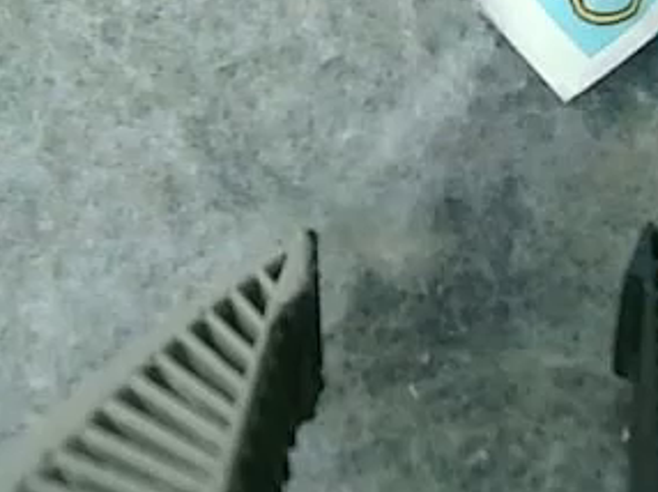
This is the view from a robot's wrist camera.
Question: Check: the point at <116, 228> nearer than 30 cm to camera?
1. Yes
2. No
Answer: 1. Yes

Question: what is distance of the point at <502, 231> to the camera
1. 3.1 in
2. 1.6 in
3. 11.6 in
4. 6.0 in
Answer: 4. 6.0 in

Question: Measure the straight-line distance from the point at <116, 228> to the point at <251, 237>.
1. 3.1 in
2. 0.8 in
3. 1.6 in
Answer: 2. 0.8 in

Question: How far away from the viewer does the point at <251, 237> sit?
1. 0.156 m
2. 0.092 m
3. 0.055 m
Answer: 1. 0.156 m

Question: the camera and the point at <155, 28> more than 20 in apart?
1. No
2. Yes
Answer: 1. No

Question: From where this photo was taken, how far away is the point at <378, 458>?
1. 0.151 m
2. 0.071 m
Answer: 1. 0.151 m

